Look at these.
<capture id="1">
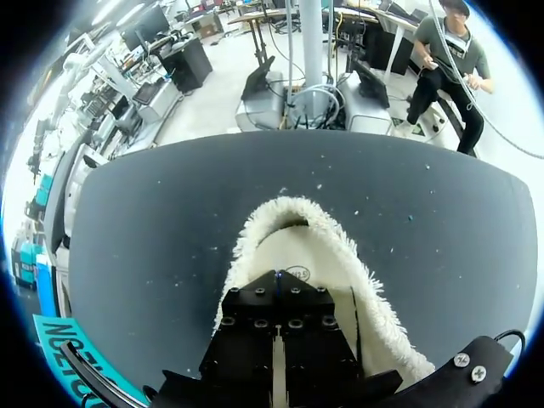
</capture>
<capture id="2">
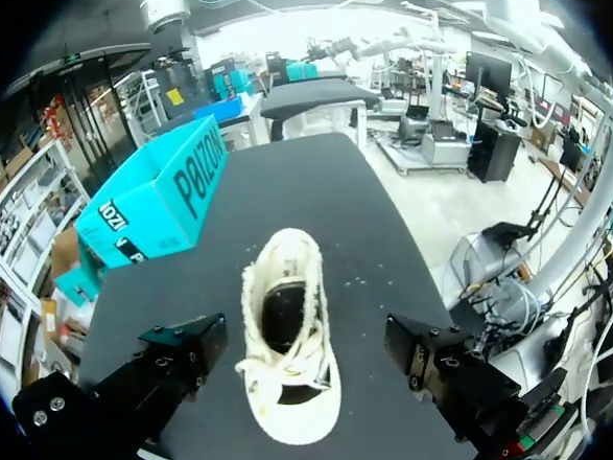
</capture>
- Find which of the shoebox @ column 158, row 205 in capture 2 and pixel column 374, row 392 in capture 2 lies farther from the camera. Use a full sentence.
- Out of the shoebox @ column 158, row 205 in capture 2 and pixel column 374, row 392 in capture 2, the one further from the camera is the shoebox @ column 158, row 205 in capture 2.
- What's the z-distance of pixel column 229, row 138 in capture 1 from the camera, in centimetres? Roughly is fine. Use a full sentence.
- Measured from the camera, pixel column 229, row 138 in capture 1 is 18 cm away.
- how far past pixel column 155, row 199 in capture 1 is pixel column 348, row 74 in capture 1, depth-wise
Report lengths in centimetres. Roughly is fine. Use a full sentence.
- The camera's distance to pixel column 348, row 74 in capture 1 is greater than its distance to pixel column 155, row 199 in capture 1 by 63 cm.
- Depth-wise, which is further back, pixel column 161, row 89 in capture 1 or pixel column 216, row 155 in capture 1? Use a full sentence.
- Between pixel column 161, row 89 in capture 1 and pixel column 216, row 155 in capture 1, the object deeper in the scene is pixel column 161, row 89 in capture 1.
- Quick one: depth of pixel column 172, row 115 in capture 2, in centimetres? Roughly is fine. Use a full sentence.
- Looking through the camera, pixel column 172, row 115 in capture 2 is about 138 cm away.
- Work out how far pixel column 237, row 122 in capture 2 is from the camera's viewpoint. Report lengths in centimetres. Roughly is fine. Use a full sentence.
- The scene depth at pixel column 237, row 122 in capture 2 is 120 cm.
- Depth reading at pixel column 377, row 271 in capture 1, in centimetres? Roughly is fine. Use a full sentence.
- The photo places pixel column 377, row 271 in capture 1 at a depth of 12 cm.
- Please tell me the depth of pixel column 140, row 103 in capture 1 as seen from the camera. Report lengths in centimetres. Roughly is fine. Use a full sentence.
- The camera sees pixel column 140, row 103 in capture 1 at a depth of 103 cm.
